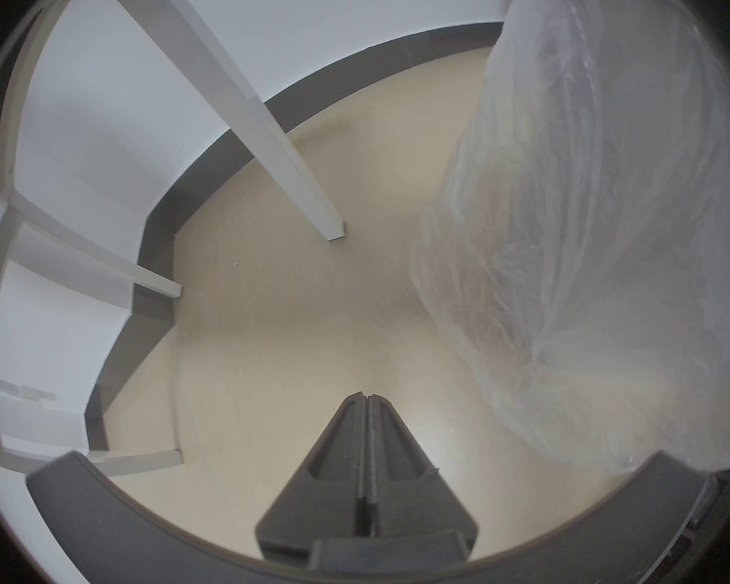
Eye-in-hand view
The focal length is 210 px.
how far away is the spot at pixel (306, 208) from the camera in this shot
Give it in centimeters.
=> From the viewpoint of this photo, the spot at pixel (306, 208) is 21.3 centimeters away.
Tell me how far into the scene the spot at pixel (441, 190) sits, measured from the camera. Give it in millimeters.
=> Seen from the camera, the spot at pixel (441, 190) lies at a depth of 255 millimeters.
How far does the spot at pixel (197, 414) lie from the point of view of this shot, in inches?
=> The distance from the camera to the spot at pixel (197, 414) is 10.4 inches.
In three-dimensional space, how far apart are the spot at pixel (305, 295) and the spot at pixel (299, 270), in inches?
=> Between the spot at pixel (305, 295) and the spot at pixel (299, 270), the distance is 1.5 inches.
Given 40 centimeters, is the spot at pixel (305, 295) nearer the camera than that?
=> yes
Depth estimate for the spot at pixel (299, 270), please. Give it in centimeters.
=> The camera sees the spot at pixel (299, 270) at a depth of 27.9 centimeters.
